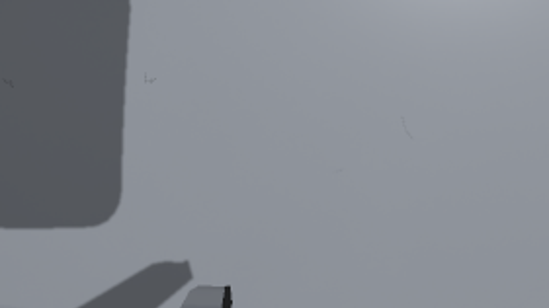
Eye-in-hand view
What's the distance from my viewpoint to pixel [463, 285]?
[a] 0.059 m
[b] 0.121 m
[b] 0.121 m
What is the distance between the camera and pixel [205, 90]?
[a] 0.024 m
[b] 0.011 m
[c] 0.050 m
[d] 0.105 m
[d] 0.105 m
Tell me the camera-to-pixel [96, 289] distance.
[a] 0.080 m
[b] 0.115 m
[b] 0.115 m
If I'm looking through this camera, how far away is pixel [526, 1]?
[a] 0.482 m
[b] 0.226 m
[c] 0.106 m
[c] 0.106 m
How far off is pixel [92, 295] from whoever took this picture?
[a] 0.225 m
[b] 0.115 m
[b] 0.115 m
